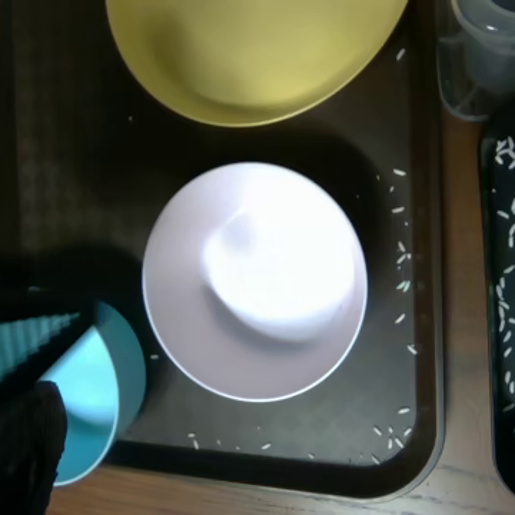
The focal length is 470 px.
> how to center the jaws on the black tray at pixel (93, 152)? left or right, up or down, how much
13.1 cm to the left and 0.5 cm up
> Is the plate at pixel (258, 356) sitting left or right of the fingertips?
left
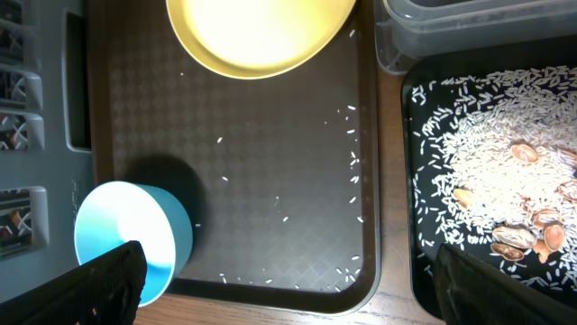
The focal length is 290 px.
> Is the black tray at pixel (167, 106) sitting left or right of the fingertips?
left
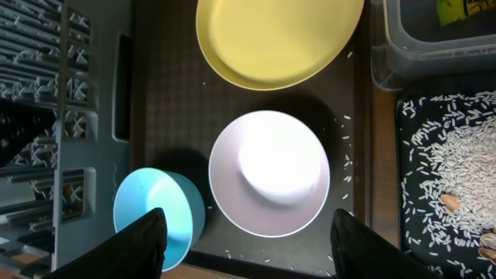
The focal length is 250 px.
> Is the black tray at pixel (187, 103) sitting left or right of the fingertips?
left
